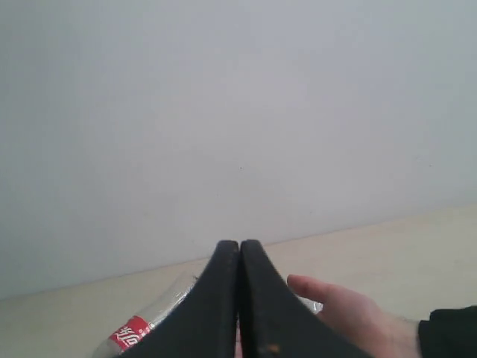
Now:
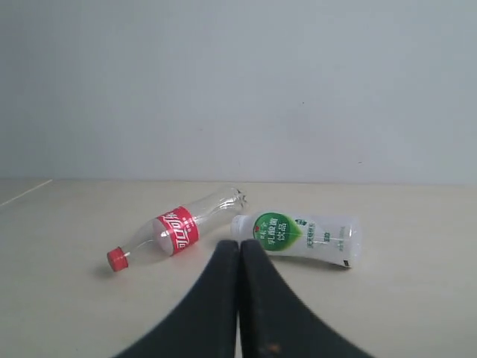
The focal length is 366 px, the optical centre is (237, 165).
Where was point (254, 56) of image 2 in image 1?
[180, 135]
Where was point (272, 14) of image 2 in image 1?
[188, 94]
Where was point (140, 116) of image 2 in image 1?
[75, 217]
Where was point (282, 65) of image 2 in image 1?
[210, 138]
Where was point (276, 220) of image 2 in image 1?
hidden
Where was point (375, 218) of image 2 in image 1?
[337, 274]
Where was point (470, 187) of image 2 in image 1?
[416, 217]
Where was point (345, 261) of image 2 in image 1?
hidden
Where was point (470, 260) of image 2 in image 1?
[437, 304]
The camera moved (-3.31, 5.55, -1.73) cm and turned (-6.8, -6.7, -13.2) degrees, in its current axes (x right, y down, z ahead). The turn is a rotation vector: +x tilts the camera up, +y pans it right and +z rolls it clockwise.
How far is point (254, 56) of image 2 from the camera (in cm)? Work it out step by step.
Match in image 1: (180, 135)
Lens distortion: small
Corrected for the turn = (180, 135) rotated by (6.8, 6.7, 13.2) degrees = (236, 84)
Parallax in y = 84 - 56 = 28 px
Pixels from centre = 84 - 165 = -81 px
Depth = (focal length * move down - pixels from centre * move ahead) / parallax = (366 * 5.55 - (-81) * (-1.73)) / 28 = (2031.3 - 140.13) / 28 = 1891.17 / 28 = 67.5 cm
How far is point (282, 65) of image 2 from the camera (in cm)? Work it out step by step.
Match in image 1: (210, 138)
Lens distortion: small
Corrected for the turn = (210, 138) rotated by (6.8, 6.7, 13.2) degrees = (264, 93)
Parallax in y = 93 - 65 = 28 px
Pixels from centre = 93 - 165 = -72 px
Depth = (focal length * move down - pixels from centre * move ahead) / parallax = (366 * 5.55 - (-72) * (-1.73)) / 28 = (2031.3 - 124.56) / 28 = 1906.74 / 28 = 68.1 cm
